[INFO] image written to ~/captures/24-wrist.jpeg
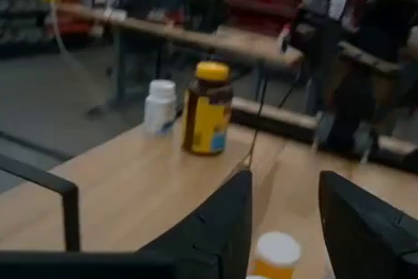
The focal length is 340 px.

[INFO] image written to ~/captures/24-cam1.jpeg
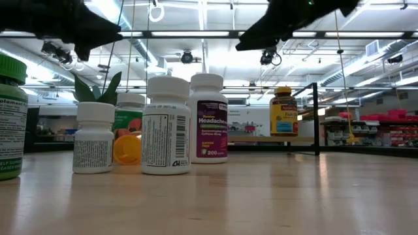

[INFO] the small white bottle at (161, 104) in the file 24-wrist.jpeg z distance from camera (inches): 22.3
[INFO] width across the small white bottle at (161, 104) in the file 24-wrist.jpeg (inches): 2.1
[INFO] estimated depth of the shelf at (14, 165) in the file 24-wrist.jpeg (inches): 7.7
